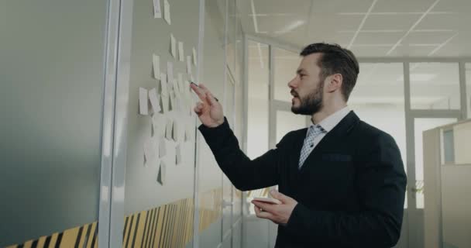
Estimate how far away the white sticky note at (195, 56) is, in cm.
191.2
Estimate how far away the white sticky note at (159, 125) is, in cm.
134.5
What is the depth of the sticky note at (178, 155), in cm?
164.6
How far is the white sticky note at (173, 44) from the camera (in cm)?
150.7
